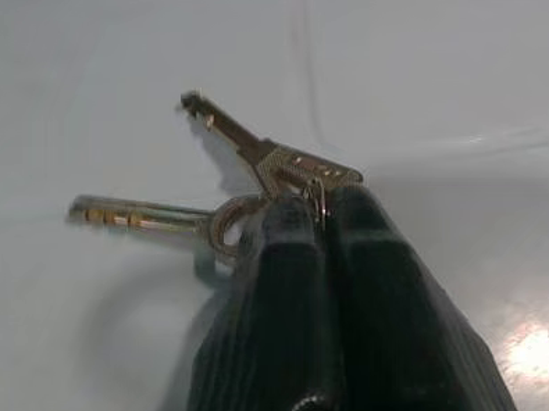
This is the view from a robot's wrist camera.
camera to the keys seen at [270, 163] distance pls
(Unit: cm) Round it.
14 centimetres.
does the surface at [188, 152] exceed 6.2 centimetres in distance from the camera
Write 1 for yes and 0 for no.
1
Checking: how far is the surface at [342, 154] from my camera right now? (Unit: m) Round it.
0.14 metres.
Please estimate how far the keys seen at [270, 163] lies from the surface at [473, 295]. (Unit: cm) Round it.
6 centimetres.
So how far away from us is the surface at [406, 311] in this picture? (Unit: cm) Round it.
7 centimetres.
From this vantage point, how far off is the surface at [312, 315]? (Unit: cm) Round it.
7 centimetres.
